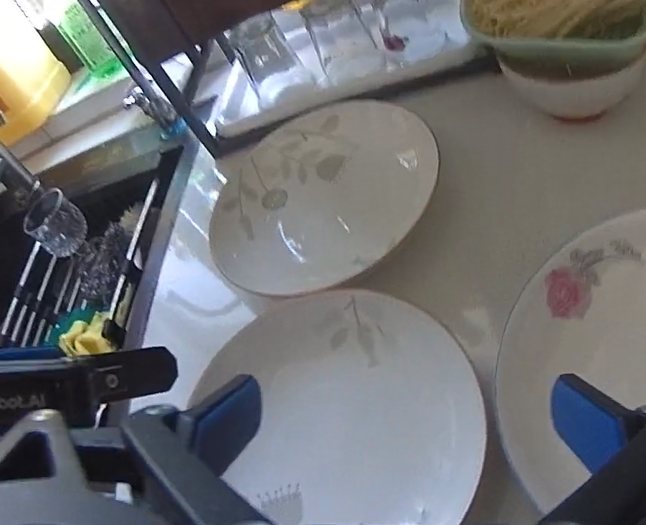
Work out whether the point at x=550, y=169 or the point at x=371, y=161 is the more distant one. the point at x=371, y=161
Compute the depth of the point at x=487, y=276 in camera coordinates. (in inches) 12.6 inches
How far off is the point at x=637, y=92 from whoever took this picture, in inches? 13.7 inches
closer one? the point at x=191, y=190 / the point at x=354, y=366 the point at x=354, y=366
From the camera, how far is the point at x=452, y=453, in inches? 9.9 inches
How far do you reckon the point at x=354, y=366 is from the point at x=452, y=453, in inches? 3.4 inches
